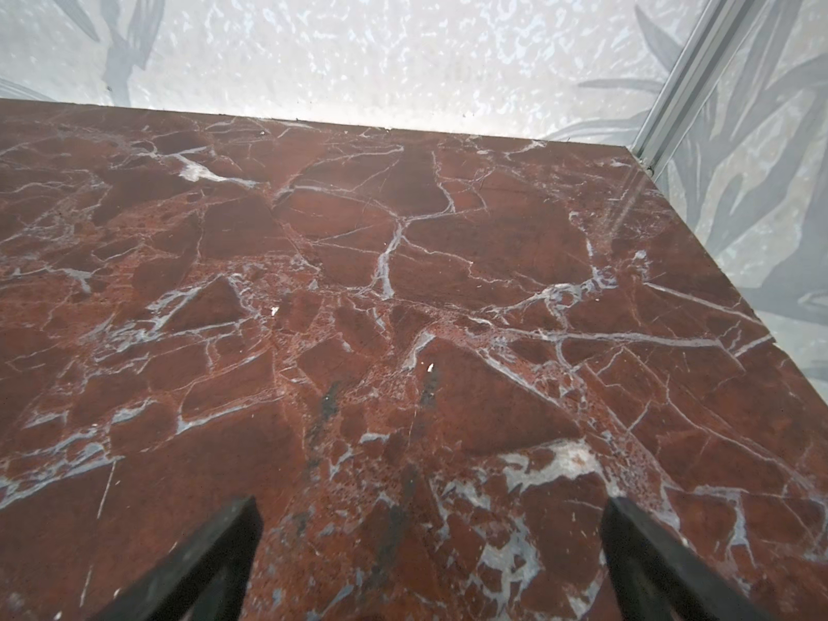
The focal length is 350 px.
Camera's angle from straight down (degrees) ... 40 degrees
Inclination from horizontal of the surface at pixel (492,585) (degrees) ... 0 degrees
